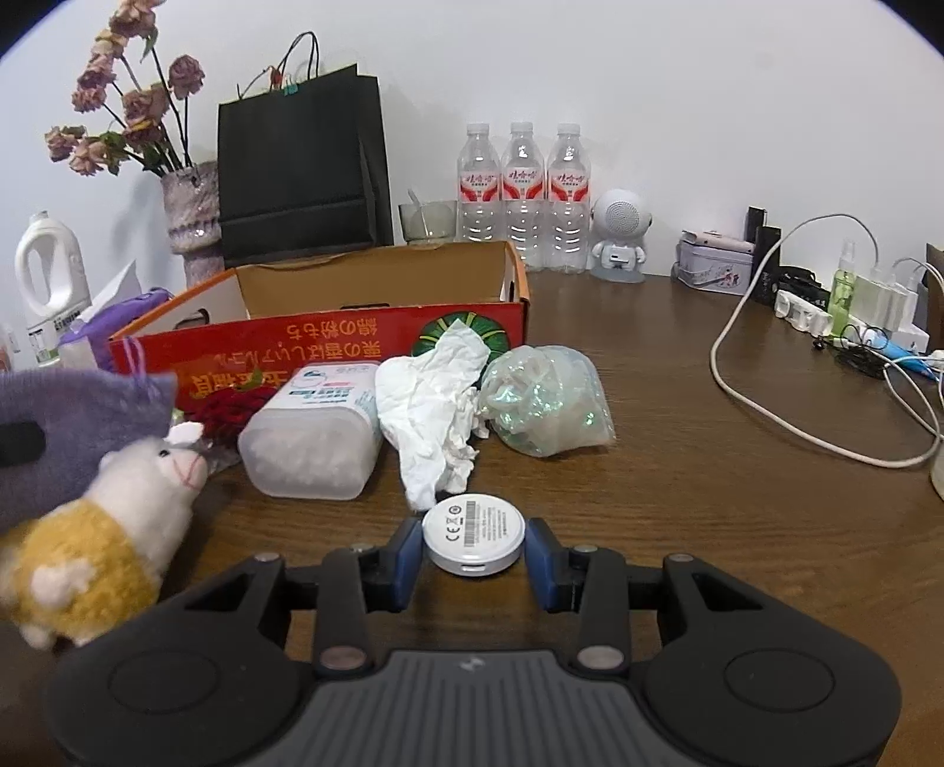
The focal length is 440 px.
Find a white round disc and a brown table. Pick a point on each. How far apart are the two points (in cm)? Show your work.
White round disc: at (474, 534), depth ~ 15.5 cm
Brown table: at (708, 502), depth ~ 20.1 cm
Difference in the image plane ~ 12.1 cm
Depth difference = 20.1 - 15.5 = 4.6 cm
Total distance = sqrt(difference in the image plane**2 + depth difference**2) = sqrt(12.1**2 + 4.6**2) = 12.9 cm
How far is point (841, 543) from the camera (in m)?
0.16
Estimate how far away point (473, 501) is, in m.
0.17
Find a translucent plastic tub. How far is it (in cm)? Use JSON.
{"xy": [316, 437], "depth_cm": 19.8}
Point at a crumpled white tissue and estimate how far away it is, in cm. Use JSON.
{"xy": [437, 413], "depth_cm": 21.1}
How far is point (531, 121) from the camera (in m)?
0.53
